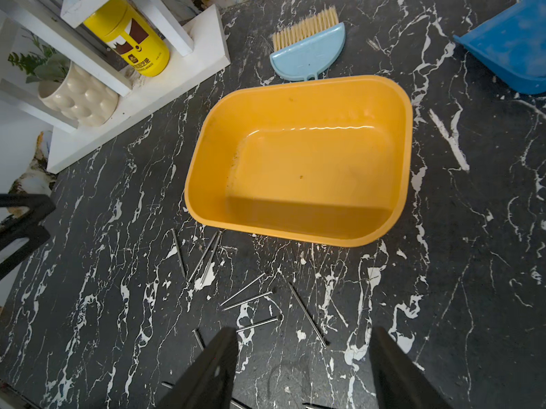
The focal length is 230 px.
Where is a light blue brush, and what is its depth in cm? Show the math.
Location: (309, 46)
Edge pixels: (273, 67), (345, 32)
Apparent size = sqrt((345 - 273)^2 + (67 - 32)^2) = 80 px
Actual size ≈ 12.1 cm
Depth = focal length * actual size / apparent size = 230 * 12.1 / 80 = 34.8 cm
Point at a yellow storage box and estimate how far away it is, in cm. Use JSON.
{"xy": [299, 168], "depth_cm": 30.7}
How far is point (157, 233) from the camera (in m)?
0.37
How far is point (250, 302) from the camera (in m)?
0.28
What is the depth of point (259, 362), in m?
0.26
